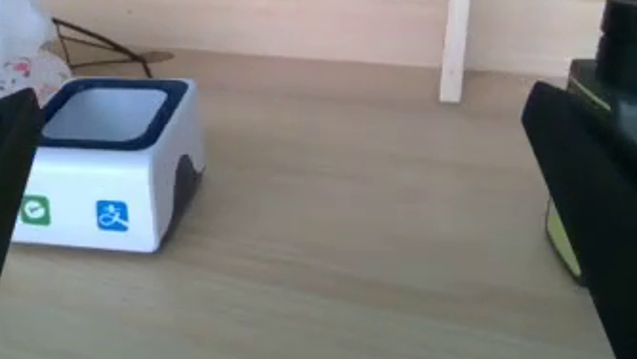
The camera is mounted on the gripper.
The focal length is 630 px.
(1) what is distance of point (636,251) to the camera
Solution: 9.4 centimetres
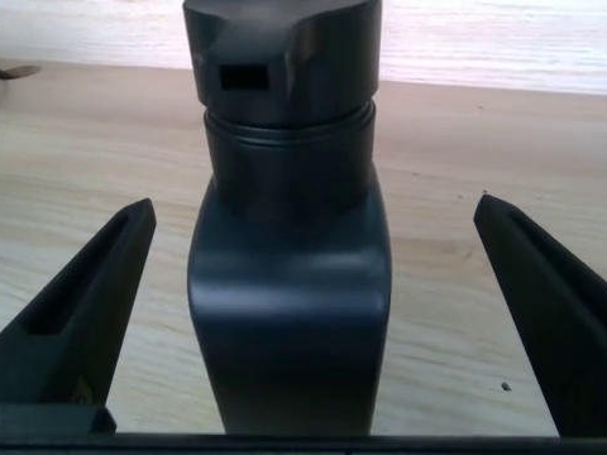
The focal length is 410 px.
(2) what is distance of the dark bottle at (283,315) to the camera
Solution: 6.7 centimetres
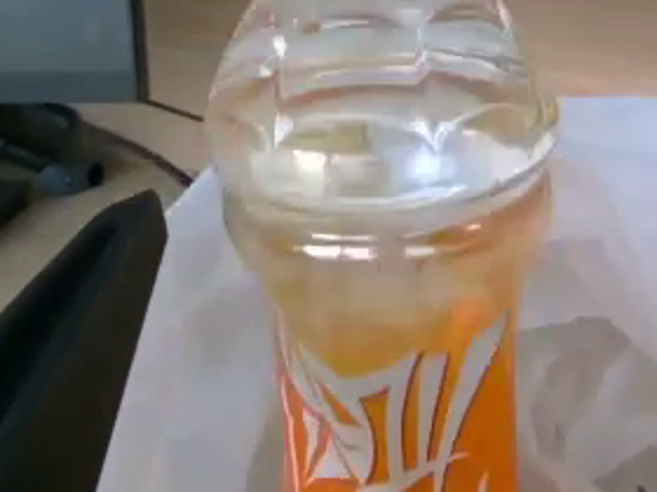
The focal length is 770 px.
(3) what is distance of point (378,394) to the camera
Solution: 13.2 centimetres
